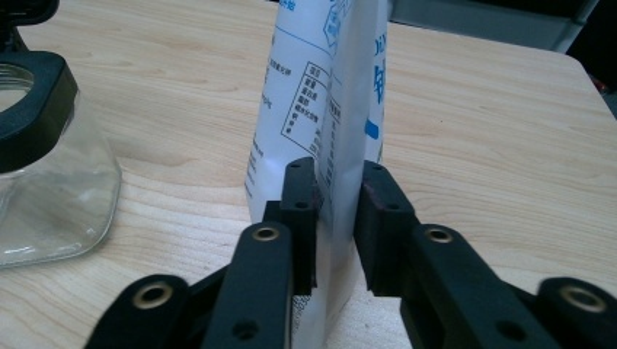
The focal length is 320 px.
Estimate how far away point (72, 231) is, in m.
0.179
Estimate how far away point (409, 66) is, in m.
0.342
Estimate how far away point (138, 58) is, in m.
0.323
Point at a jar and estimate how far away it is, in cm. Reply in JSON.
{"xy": [58, 165], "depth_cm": 21.4}
